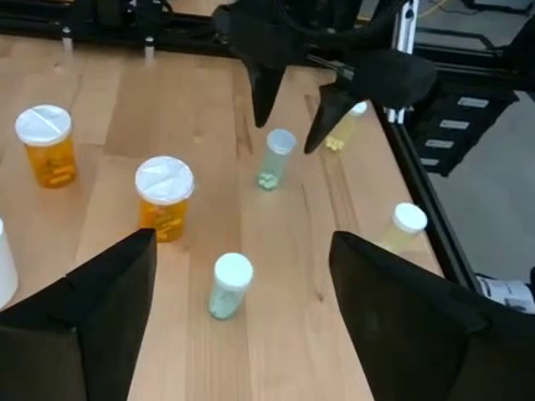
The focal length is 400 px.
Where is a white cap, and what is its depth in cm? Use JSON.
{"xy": [164, 176], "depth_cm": 31.6}
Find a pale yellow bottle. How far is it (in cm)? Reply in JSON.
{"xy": [410, 220], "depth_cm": 32.7}
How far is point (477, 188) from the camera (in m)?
1.71
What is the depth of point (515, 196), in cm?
170.6
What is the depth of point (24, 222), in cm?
35.1
